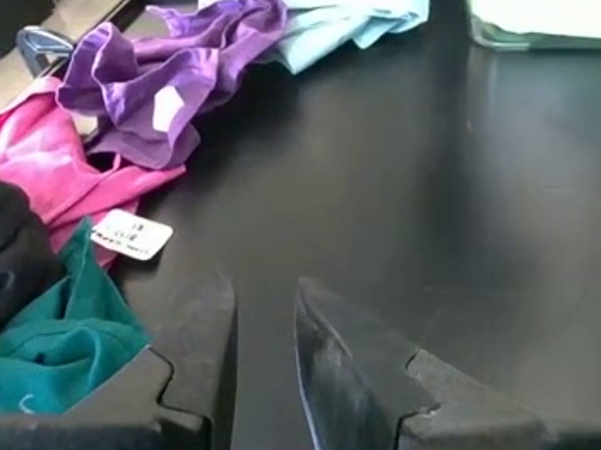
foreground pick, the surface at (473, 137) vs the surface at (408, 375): the surface at (408, 375)
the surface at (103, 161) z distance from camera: 427 mm
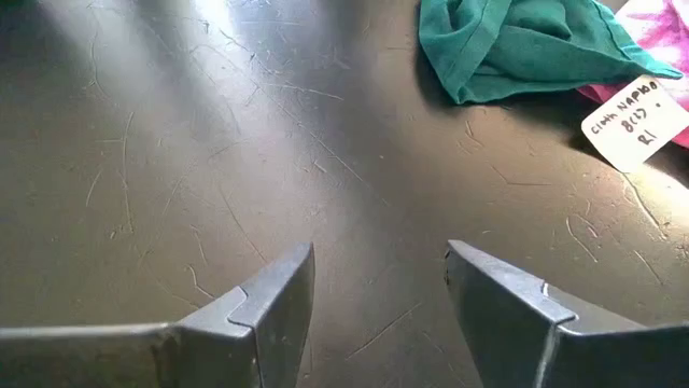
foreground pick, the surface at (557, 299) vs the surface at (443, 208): the surface at (557, 299)
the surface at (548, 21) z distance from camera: 189 mm
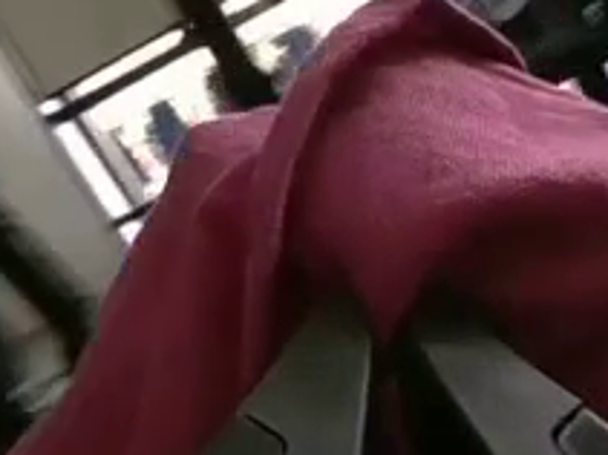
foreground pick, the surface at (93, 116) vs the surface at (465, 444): the surface at (465, 444)
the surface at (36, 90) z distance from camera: 3413 mm
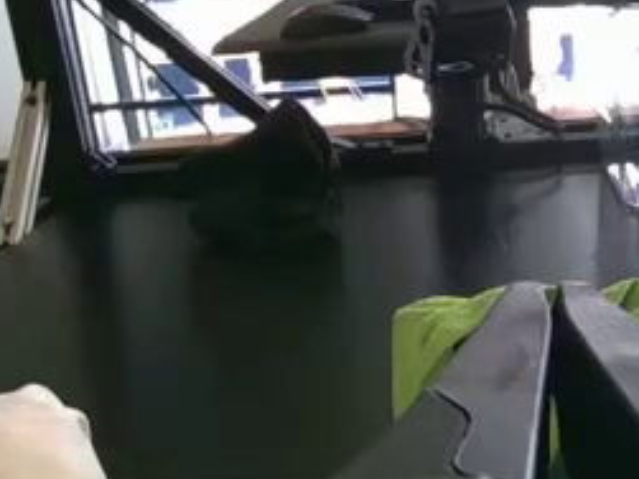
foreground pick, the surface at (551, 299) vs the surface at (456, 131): the surface at (551, 299)
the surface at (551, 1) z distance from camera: 1074 mm
